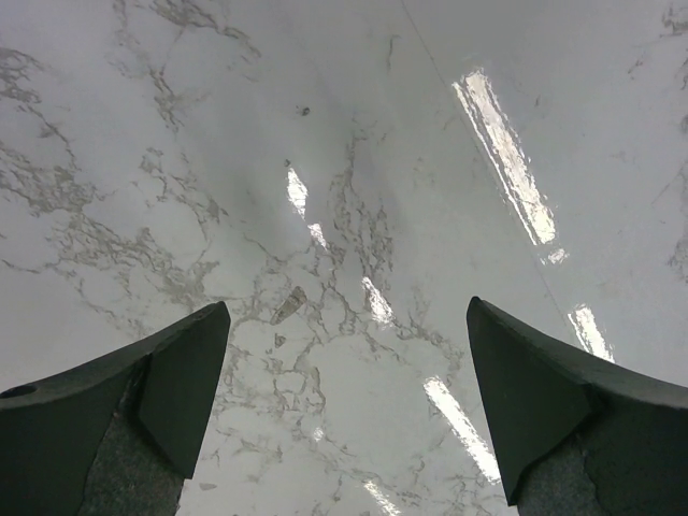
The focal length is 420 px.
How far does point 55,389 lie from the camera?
0.246 feet

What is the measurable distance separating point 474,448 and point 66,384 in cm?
23.3

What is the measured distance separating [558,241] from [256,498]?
0.241 m

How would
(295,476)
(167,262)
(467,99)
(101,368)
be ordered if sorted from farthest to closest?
(295,476)
(167,262)
(467,99)
(101,368)

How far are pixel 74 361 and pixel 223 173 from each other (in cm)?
14.0

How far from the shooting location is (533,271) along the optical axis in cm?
20.0

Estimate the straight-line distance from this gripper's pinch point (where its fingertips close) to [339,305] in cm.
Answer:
6.1

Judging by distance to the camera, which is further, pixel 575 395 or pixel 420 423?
pixel 420 423

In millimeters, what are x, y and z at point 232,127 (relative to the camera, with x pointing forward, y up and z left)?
(173, 55, 48)

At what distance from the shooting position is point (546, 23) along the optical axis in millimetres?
156

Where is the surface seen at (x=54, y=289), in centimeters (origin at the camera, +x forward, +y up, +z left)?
(20.7, -1.5, 14.7)

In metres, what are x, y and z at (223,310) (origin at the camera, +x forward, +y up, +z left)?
(0.147, -0.018, 0.045)

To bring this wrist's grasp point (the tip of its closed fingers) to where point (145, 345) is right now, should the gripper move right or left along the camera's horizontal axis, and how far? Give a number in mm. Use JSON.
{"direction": "left", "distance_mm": 49}

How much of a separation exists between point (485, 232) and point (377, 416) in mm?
122

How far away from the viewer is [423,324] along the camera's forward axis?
21.4cm

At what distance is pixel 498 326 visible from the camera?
120 mm

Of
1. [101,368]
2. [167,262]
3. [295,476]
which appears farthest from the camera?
[295,476]

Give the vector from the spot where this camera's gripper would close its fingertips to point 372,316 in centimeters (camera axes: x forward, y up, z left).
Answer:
(6.3, -1.0, -1.3)

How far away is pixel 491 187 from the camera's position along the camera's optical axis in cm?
18.3

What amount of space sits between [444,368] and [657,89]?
15.7cm

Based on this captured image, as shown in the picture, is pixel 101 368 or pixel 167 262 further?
pixel 167 262

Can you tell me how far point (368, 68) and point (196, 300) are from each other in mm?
135

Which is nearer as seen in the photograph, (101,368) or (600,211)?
(101,368)

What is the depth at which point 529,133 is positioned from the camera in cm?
17.3

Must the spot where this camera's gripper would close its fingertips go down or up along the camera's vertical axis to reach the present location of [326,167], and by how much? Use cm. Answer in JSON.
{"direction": "up", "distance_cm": 5.8}

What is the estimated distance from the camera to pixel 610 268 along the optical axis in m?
0.199

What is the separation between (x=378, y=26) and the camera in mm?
157
